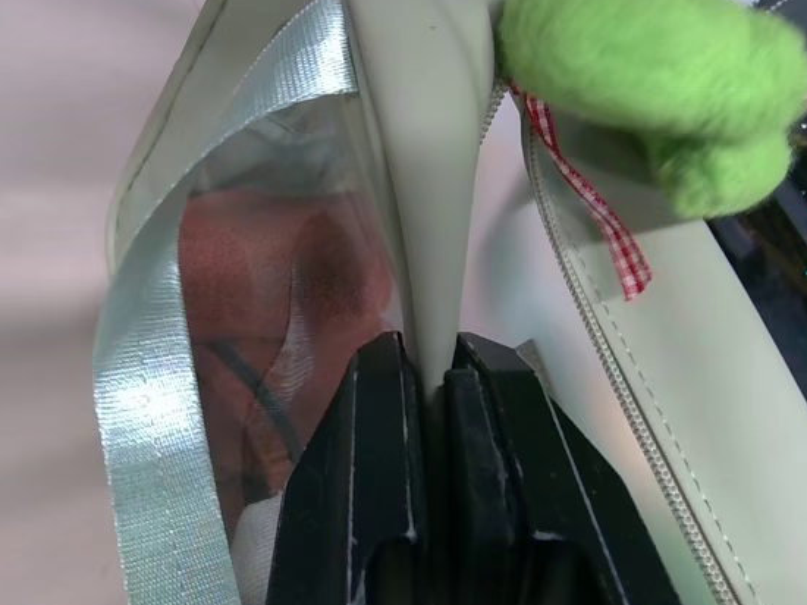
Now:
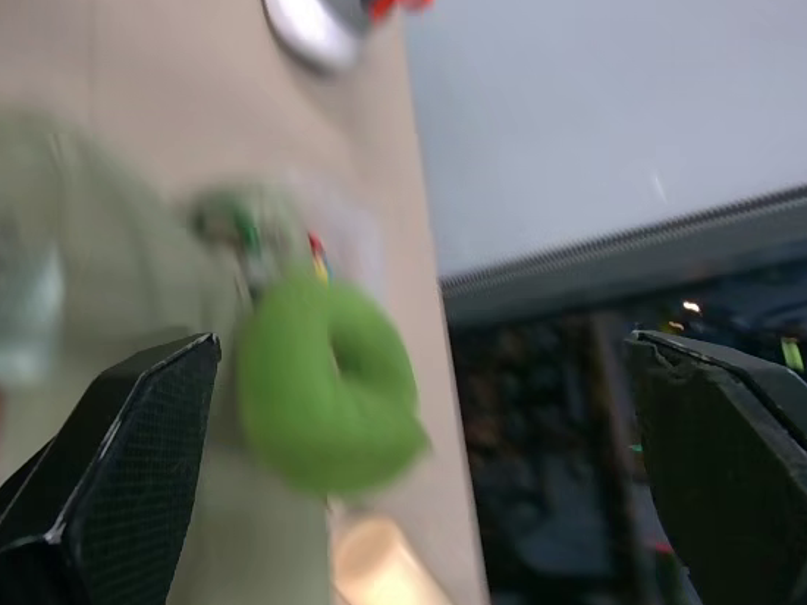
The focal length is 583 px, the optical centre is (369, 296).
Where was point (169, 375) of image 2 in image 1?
on the gripper
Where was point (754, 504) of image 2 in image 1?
on the gripper
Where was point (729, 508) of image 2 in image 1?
on the gripper
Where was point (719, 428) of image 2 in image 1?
on the gripper
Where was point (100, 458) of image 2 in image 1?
on the gripper
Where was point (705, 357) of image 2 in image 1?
on the gripper
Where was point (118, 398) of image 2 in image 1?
on the gripper
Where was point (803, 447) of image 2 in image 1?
on the gripper
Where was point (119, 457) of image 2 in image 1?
on the gripper
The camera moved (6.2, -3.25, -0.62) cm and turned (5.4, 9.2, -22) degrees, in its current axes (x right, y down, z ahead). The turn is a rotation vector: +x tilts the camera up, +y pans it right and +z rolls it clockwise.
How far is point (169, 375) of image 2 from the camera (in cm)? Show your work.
Match in image 1: it moves with the camera, so can't triangulate
Estimated depth ≈ 8.1 cm
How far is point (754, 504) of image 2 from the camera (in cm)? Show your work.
Match in image 1: it moves with the camera, so can't triangulate
Estimated depth ≈ 6.7 cm
